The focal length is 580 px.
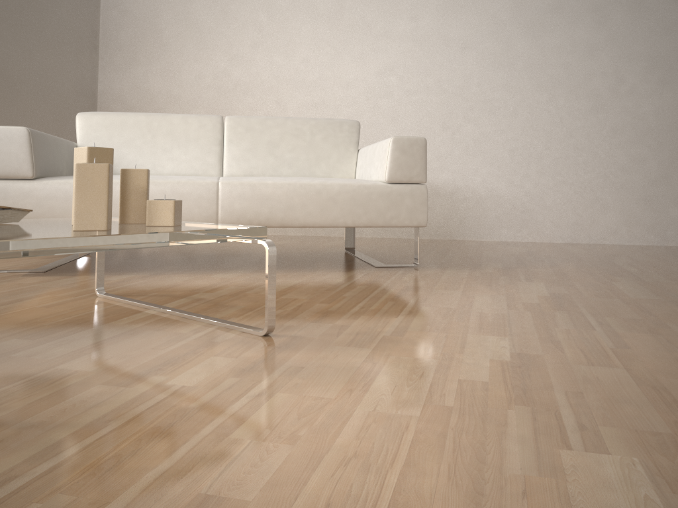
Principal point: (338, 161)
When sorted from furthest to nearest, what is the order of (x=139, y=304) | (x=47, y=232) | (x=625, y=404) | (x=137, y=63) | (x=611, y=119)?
(x=137, y=63) > (x=611, y=119) > (x=139, y=304) > (x=47, y=232) > (x=625, y=404)

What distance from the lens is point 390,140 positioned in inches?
97.8

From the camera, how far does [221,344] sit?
1.26 metres

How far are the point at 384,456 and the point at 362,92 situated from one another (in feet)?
12.5

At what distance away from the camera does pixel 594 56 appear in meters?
4.00

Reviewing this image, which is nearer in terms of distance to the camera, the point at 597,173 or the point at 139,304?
the point at 139,304

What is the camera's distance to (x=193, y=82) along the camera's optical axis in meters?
4.80

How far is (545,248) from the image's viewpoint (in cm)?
357

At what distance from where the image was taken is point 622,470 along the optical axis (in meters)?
0.69

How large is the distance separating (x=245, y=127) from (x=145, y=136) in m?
0.50

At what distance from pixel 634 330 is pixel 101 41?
481 centimetres

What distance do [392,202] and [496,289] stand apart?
0.61 meters

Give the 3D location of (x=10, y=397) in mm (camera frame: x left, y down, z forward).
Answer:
(523, 377, 923)

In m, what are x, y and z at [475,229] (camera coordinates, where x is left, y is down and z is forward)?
(-0.98, 0.49, 4.14)

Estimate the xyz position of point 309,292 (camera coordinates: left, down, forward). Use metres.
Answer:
(0.10, 0.44, 1.93)

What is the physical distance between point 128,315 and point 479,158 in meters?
3.09

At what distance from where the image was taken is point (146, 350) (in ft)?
3.96

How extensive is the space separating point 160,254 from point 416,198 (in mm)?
1437

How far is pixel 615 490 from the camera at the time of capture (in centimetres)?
65

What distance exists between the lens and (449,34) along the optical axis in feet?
14.0

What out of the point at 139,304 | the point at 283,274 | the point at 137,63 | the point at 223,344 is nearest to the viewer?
the point at 223,344

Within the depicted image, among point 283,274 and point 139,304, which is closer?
point 139,304

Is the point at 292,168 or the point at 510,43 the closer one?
the point at 292,168
